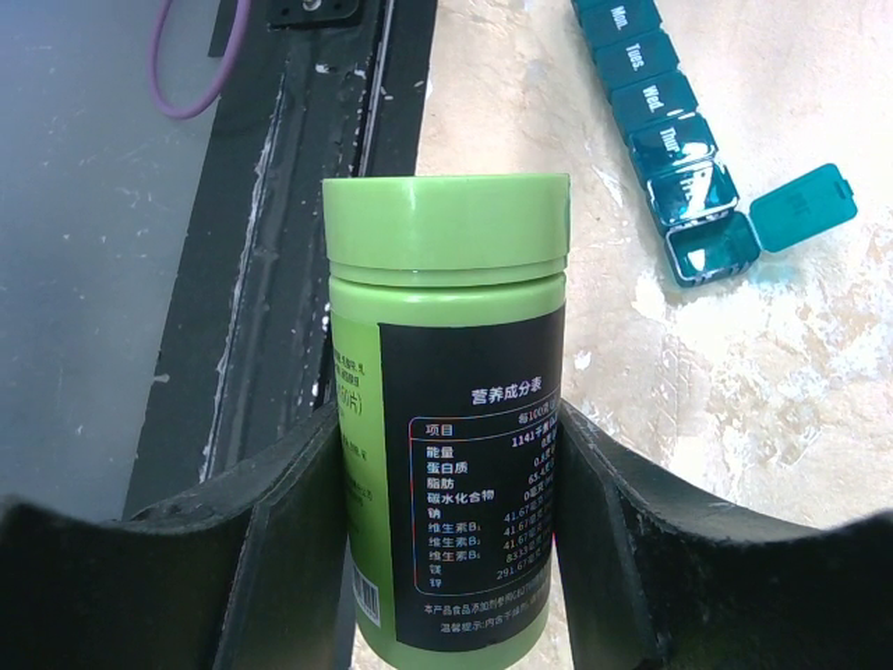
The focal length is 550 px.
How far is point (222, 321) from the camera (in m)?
0.34
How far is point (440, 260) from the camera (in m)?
0.09
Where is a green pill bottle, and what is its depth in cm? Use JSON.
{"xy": [448, 264], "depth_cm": 9.0}
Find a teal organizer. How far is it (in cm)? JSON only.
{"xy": [712, 240], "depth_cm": 27.0}
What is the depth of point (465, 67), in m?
0.35
